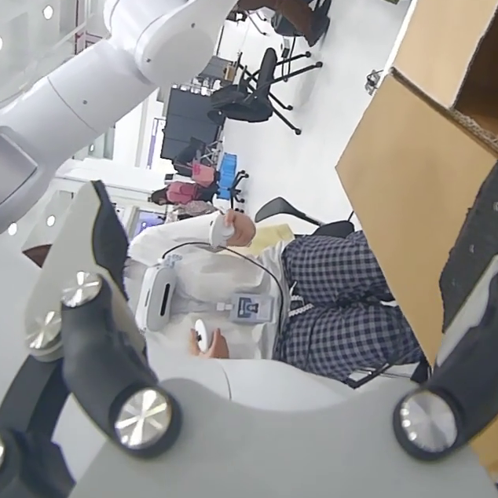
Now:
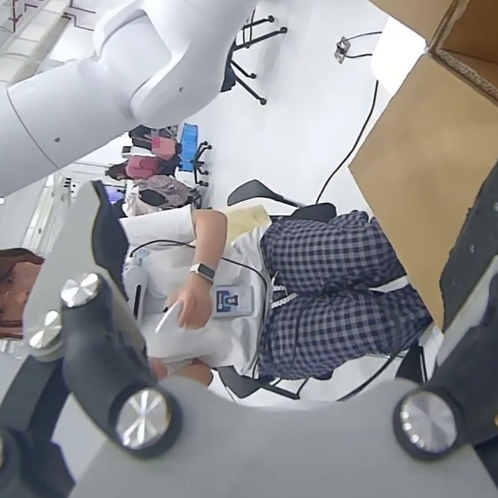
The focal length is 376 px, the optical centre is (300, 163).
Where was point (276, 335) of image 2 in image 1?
[291, 342]
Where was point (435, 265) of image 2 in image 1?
[383, 227]
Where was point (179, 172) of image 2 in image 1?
[217, 199]
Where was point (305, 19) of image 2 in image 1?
[339, 54]
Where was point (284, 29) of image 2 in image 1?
[320, 63]
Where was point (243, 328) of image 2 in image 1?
[261, 334]
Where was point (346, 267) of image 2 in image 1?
[358, 278]
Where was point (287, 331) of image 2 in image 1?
[302, 338]
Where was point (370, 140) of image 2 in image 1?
[350, 140]
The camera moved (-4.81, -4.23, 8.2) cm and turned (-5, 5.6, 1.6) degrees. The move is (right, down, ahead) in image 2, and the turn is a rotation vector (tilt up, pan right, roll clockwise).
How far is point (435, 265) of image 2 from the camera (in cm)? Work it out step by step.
Match in image 1: (383, 227)
Lens distortion: small
Without the rotation = (383, 227) rotated by (5, -5.6, -1.6) degrees = (346, 191)
Parallax in x = 346 - 435 = -89 px
Pixels from centre = 346 - 300 = 46 px
Depth = (focal length · move right - pixels from centre · move ahead) / parallax = (376 · (-4.81) - 46 · 8.2) / (-89) = (-1808.56 - 377.2) / (-89) = -2185.76 / (-89) = 24.6 cm
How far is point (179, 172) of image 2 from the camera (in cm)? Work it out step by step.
Match in image 1: (217, 199)
Lens distortion: small
Without the rotation = (217, 199) rotated by (5, -5.6, -1.6) degrees = (179, 169)
Parallax in y = 169 - 172 = -3 px, too small to triangulate
Estimated depth ≈ 433.0 cm
